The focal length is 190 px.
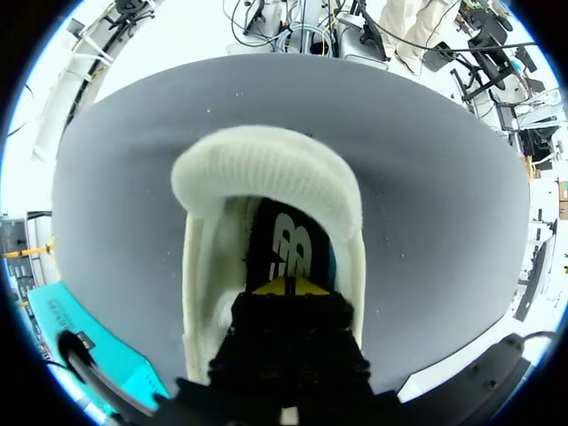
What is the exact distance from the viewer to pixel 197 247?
0.080m

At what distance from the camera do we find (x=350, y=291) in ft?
0.263

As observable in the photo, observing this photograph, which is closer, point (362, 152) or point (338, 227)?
point (338, 227)

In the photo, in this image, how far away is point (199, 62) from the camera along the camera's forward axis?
0.492 ft

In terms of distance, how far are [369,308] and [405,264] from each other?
0.177 ft

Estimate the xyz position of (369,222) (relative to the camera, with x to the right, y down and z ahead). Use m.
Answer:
(0.069, 0.011, 0.147)

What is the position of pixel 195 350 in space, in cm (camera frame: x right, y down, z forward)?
(-4.8, 7.4, 6.8)

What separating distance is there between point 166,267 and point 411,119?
0.290m

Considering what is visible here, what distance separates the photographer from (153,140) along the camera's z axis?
15.0 centimetres

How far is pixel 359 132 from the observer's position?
148mm

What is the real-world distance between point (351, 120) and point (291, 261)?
13.0 centimetres

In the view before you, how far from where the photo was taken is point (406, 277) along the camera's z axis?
0.483 ft

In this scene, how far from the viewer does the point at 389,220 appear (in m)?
0.147

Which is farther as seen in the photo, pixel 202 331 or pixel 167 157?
pixel 167 157

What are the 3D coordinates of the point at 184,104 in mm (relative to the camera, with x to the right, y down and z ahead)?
(-107, -109, 149)

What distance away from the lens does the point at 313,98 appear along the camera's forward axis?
0.486 feet

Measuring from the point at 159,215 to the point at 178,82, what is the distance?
0.151 metres

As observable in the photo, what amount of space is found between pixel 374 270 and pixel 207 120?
0.671 ft

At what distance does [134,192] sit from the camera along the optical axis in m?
0.150

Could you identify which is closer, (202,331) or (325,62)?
(202,331)

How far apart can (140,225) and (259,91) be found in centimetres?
17.9
